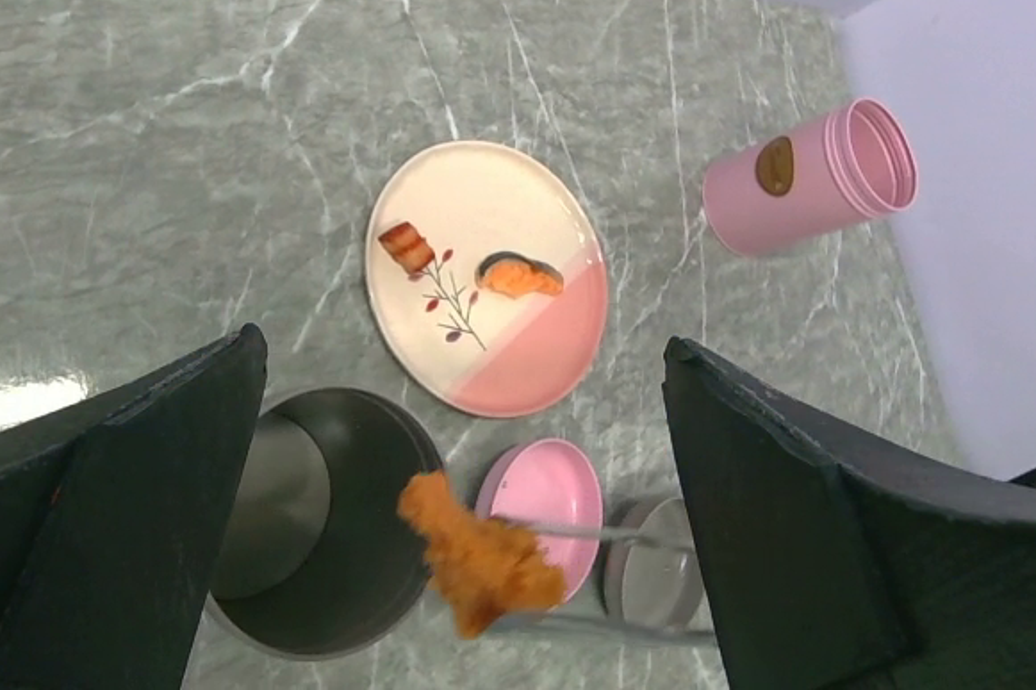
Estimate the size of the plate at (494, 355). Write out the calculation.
Actual span ~ 20.9 cm
Edge pixels: (485, 143), (485, 416)
Span in the image = 416 - 143 = 273 px
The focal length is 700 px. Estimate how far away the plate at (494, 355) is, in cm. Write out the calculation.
Distance = focal length * actual span / span in the image = 700 * 20.9 / 273 = 53.6 cm
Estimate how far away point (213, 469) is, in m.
0.123
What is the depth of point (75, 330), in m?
0.375
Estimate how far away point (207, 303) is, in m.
0.416
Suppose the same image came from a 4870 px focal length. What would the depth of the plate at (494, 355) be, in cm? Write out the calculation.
Distance = focal length * actual span / span in the image = 4870 * 20.9 / 273 = 372.8 cm
